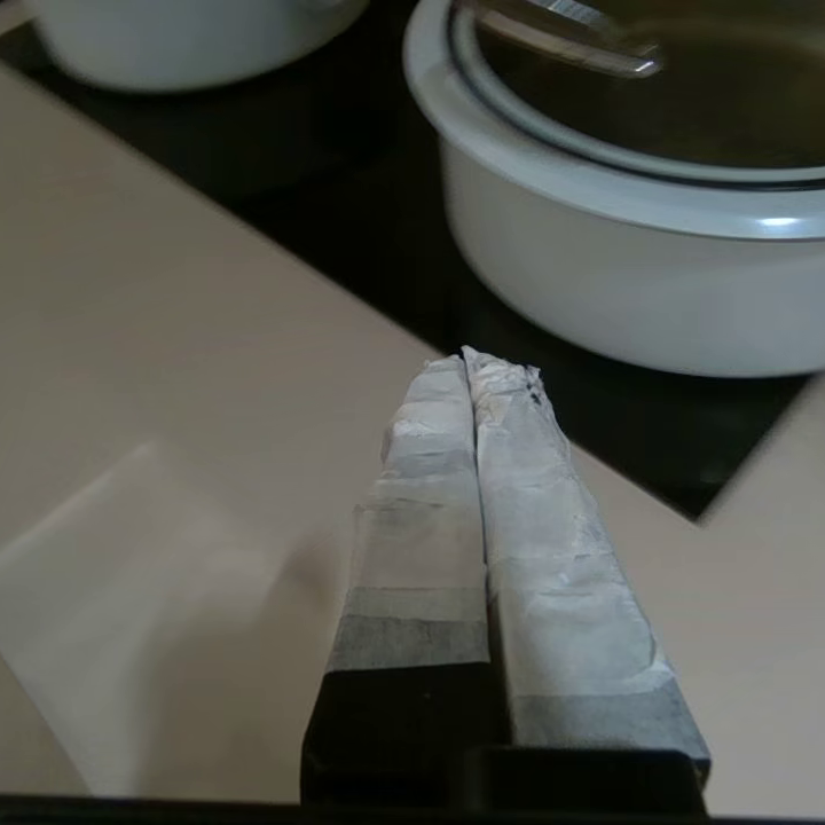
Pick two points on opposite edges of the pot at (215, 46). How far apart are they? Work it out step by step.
Real size ≈ 23.2 cm
Edges: (47, 46), (320, 46)
Size in pixels = 320 − 47 = 273 px
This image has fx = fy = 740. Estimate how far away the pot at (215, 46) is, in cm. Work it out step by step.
Depth = focal length × real size ÷ size in pixels = 740 × 23.2 ÷ 273 = 62.9 cm
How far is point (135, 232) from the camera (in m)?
0.528
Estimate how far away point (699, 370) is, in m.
0.380
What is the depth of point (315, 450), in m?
0.394
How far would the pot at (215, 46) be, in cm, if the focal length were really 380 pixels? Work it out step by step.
Depth = focal length × real size ÷ size in pixels = 380 × 23.2 ÷ 273 = 32.3 cm
